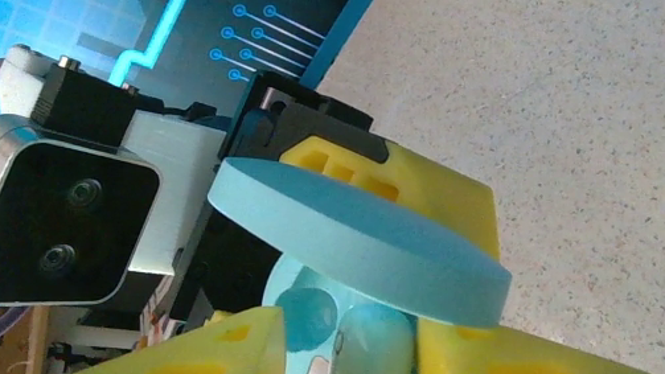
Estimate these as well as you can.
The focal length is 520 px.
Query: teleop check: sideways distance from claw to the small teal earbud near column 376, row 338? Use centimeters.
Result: Roughly 0.4 centimetres to the right.
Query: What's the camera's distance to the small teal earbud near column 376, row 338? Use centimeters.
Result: The depth is 8.9 centimetres.
